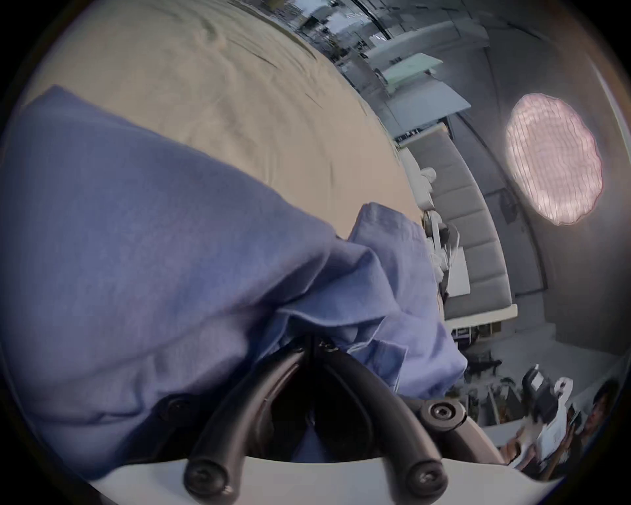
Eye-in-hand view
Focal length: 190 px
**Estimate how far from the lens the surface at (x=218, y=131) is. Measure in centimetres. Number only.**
8.1

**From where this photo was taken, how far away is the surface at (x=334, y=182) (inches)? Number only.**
6.5

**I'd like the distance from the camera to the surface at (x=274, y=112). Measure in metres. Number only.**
0.125

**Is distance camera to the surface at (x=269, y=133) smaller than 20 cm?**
yes

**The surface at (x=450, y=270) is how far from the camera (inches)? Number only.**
25.8

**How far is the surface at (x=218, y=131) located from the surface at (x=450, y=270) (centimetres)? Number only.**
85.7

